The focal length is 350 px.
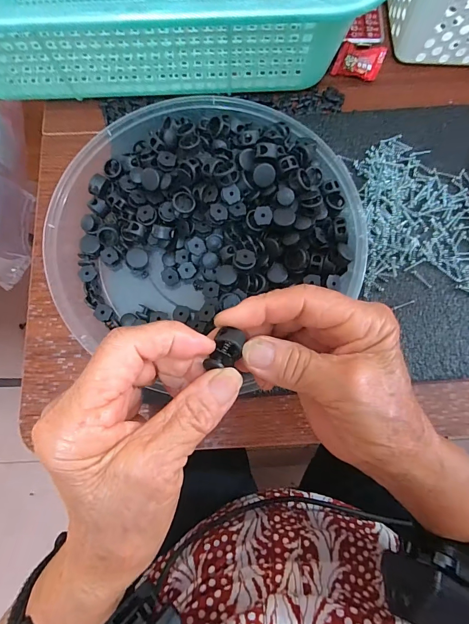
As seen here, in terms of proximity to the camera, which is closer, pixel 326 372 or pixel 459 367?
pixel 326 372

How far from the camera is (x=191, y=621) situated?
0.826 ft

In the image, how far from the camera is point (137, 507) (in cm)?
13.7

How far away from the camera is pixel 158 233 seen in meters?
0.271

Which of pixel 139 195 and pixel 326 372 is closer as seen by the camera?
pixel 326 372

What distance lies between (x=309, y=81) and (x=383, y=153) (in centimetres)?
9.6

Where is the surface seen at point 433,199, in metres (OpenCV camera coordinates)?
(0.172, -0.098, 0.300)

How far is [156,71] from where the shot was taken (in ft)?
0.966

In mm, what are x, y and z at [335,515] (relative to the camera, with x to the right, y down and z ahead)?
(94, 189, 321)

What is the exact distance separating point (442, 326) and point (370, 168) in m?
0.148

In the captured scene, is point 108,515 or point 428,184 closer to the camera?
point 108,515

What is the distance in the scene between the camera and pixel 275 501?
0.336m

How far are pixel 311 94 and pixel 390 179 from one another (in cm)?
12.1

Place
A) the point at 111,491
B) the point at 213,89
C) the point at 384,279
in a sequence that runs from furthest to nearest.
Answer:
the point at 213,89, the point at 384,279, the point at 111,491

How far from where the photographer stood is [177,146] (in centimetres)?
26.5

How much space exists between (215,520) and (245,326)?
0.238m

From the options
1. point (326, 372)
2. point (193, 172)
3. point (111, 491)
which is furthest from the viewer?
point (193, 172)

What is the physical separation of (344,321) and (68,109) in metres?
0.333

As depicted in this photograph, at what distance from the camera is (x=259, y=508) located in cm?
32.7

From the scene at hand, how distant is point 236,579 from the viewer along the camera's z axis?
266mm

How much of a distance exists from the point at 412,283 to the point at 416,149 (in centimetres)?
12.5

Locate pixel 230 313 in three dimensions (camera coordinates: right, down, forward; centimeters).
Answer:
(-0.2, 0.1, 17.7)

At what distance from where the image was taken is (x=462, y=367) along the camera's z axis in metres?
0.272
